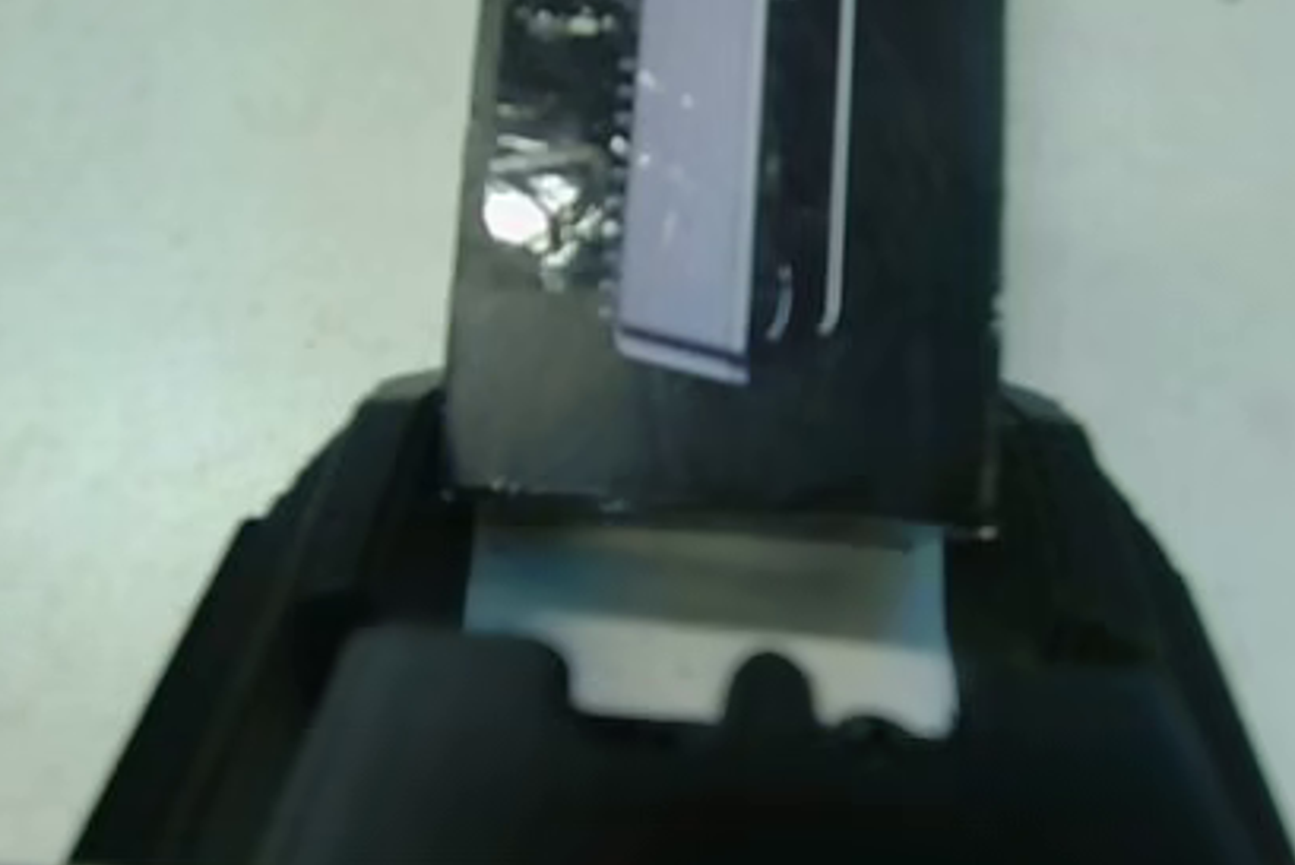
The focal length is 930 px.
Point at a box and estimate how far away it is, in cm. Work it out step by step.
Pixel: (723, 96)
Opposite edges: (473, 107), (999, 121)
Apparent size = sqrt((999 - 473)^2 + (121 - 107)^2) = 526 px
Physical size: about 5.7 cm
Depth = focal length * physical size / apparent size = 930 * 5.7 / 526 = 10.1 cm
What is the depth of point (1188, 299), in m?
0.147
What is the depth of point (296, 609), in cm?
7.4
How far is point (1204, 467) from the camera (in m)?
0.140
